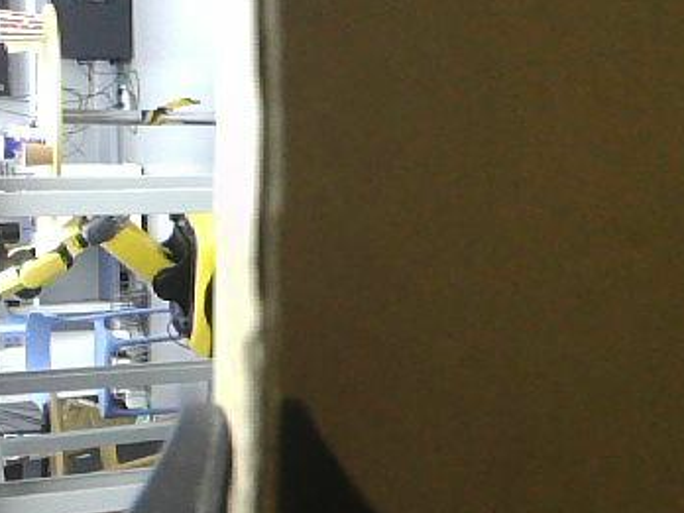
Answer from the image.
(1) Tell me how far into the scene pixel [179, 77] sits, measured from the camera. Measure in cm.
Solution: 461.0 centimetres
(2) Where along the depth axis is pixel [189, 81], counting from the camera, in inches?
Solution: 176.0 inches
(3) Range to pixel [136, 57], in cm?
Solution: 523.4 centimetres
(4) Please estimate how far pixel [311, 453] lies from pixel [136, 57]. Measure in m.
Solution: 5.372 metres
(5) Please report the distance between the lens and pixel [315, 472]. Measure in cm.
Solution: 9.7 centimetres
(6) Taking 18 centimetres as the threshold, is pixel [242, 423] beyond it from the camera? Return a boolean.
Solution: false
